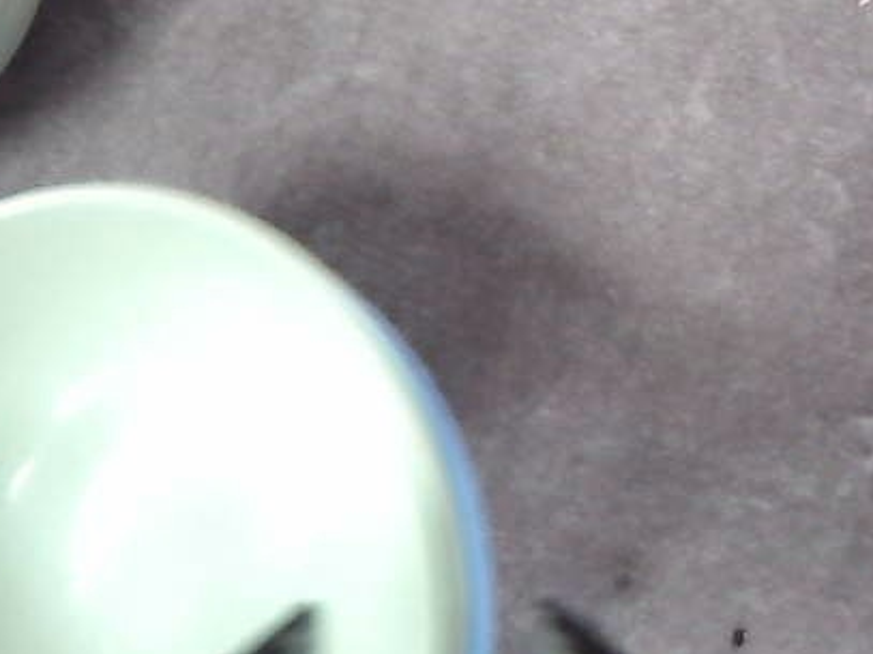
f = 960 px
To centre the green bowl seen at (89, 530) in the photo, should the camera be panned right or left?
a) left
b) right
a)
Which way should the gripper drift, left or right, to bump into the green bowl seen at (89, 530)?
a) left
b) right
a)
